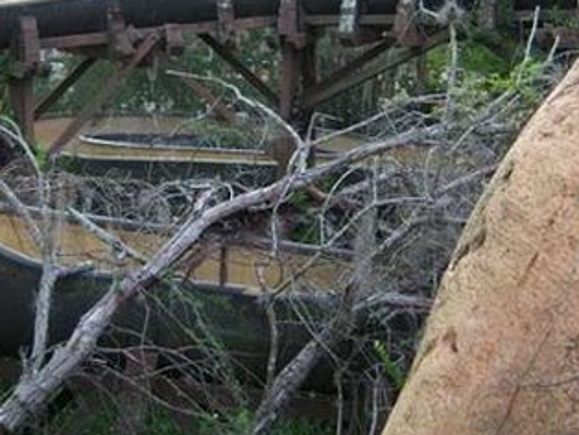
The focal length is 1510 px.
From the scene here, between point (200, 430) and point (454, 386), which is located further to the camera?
point (200, 430)

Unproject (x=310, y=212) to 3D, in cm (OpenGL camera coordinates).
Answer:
(9, 2, -643)

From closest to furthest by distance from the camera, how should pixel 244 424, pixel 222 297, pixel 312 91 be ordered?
pixel 244 424 → pixel 222 297 → pixel 312 91

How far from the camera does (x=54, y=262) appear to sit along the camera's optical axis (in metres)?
6.19

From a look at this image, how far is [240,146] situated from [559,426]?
47.8ft

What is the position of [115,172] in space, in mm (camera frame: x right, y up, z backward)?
(-1564, 403, -13540)

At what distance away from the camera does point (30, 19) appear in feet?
42.3

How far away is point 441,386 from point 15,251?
4.88 meters

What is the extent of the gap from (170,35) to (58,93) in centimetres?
134

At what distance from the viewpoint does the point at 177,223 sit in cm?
632

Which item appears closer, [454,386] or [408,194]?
[454,386]

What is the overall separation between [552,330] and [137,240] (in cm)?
441

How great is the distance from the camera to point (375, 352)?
6087 mm

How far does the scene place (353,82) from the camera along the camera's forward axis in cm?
1479

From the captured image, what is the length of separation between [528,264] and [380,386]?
320 cm

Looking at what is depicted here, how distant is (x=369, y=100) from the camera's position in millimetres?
20684

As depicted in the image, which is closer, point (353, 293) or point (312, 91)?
point (353, 293)

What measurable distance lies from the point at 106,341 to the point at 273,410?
1.27 meters

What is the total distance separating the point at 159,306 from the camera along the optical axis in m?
6.04

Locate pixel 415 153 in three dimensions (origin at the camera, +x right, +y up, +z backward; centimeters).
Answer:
(54, 28, -657)

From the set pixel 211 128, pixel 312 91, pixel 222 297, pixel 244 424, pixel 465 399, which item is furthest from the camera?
pixel 312 91

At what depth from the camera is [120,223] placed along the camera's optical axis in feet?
22.1

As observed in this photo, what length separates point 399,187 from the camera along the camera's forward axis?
634 cm
